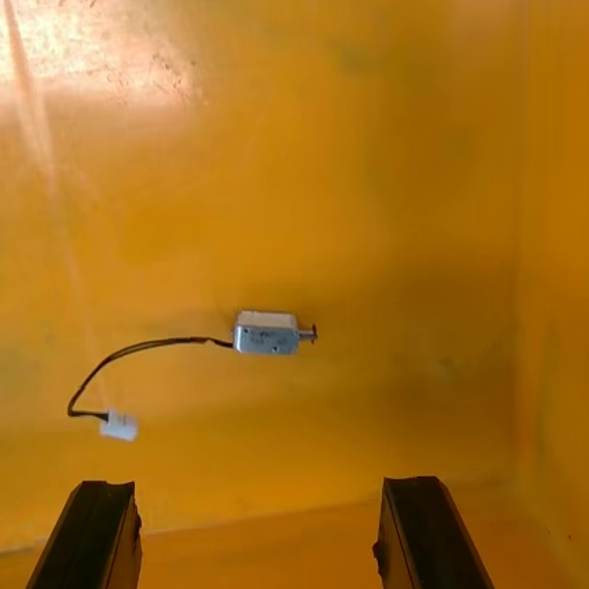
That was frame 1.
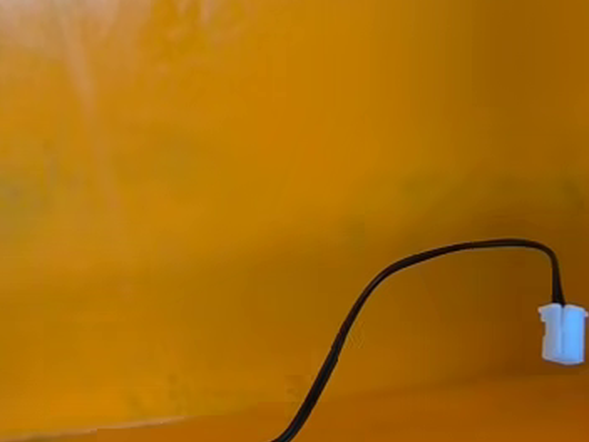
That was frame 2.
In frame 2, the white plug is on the right.
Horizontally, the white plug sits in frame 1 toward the left.
